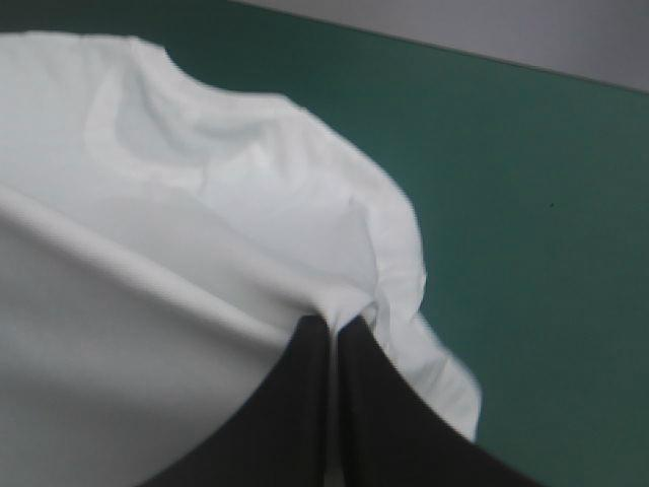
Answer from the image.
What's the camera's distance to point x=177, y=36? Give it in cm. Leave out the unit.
49.3
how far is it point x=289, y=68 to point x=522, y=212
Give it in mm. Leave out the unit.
245
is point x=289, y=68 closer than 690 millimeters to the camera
Yes
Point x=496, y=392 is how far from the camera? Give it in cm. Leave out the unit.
33.6
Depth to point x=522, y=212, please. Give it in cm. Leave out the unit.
39.9
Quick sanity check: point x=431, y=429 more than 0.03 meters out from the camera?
Yes
